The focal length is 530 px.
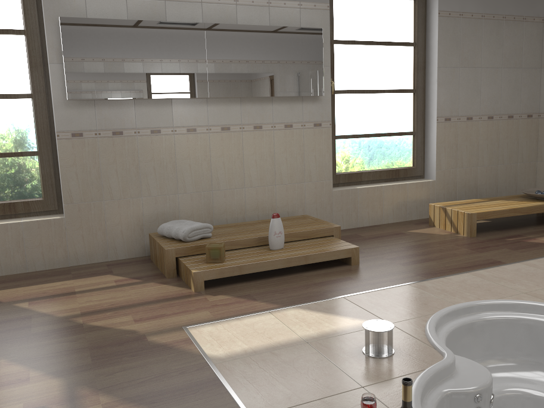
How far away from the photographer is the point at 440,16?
17.6 ft

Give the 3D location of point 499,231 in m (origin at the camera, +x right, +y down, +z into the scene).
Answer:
(2.12, 0.26, 4.89)

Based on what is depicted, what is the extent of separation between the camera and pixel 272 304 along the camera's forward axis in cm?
321

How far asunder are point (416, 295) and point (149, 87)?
8.48 ft

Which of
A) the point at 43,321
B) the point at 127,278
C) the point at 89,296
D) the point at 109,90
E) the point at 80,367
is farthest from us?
the point at 109,90

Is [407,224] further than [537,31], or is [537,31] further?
[537,31]

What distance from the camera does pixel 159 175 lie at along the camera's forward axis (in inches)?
175

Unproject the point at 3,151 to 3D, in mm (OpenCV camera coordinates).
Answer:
(-2074, -405, 4123)

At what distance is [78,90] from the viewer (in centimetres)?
403

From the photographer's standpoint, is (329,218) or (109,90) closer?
(109,90)

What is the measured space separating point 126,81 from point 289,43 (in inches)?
57.3

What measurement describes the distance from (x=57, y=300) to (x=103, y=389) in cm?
137

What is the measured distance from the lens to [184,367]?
2.43 m

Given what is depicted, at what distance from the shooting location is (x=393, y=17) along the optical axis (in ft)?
17.6

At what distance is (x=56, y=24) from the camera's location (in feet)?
13.1

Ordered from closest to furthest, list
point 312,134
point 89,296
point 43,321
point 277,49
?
point 43,321, point 89,296, point 277,49, point 312,134

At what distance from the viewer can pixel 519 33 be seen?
5811 millimetres

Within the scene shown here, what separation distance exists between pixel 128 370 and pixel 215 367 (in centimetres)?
39

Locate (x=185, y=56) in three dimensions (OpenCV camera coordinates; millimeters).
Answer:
(-705, -1198, 4304)

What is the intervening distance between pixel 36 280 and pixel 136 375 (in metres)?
1.90

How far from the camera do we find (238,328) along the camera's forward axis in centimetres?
286

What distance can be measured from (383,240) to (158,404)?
301 cm

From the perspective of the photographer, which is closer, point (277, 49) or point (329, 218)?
point (277, 49)
